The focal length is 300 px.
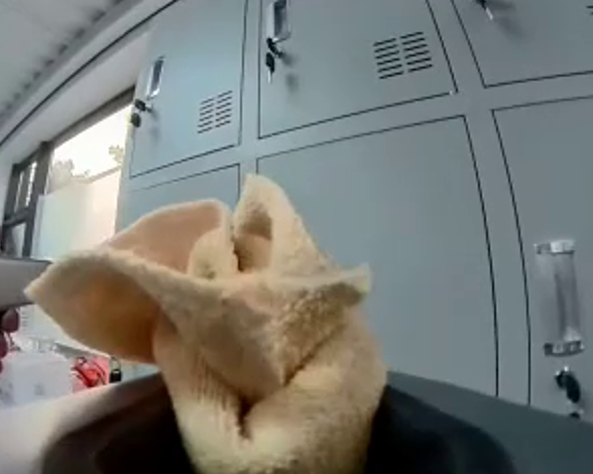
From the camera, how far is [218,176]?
42.5 centimetres

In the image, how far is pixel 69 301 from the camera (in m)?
0.075

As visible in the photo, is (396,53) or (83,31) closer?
(396,53)

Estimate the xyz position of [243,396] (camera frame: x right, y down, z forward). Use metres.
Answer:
(-0.013, 0.039, 0.070)

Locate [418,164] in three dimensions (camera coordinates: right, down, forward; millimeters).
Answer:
(132, -77, 311)

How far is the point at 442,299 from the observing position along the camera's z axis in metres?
0.284

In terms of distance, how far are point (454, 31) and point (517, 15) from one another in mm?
86

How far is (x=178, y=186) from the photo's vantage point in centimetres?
45.8

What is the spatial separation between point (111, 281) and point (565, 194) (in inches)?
14.19

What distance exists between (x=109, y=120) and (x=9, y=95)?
1.311 metres

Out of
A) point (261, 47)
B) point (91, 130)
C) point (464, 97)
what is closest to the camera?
point (464, 97)

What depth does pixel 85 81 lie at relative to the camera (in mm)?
1691

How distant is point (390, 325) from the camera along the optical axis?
11.88 inches

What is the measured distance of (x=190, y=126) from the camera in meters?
0.470

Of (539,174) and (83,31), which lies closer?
(539,174)

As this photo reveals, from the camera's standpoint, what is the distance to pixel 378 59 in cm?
34.8

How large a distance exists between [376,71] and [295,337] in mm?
373

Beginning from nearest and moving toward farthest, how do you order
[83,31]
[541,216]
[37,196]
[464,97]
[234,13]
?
[541,216]
[464,97]
[234,13]
[83,31]
[37,196]

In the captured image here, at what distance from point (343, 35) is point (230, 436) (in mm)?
459

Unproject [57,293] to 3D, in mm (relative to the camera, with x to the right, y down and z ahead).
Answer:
(-68, 17, 73)

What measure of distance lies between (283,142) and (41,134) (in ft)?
10.034

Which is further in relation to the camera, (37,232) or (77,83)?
(37,232)

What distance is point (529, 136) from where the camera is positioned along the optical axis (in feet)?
0.867
